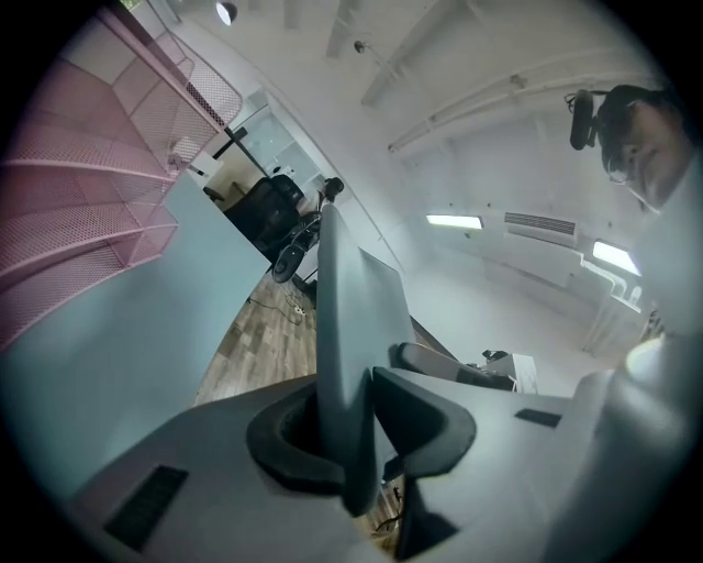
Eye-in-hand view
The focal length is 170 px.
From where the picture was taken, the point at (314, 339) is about 2.2 m away.
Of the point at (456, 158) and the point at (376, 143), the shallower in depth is the point at (456, 158).
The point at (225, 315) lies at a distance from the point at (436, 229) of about 4.1 m.
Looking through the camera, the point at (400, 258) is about 4.1 m away.
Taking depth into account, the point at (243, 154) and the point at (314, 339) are 2.2 m apart.
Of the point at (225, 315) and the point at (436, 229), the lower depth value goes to the point at (225, 315).
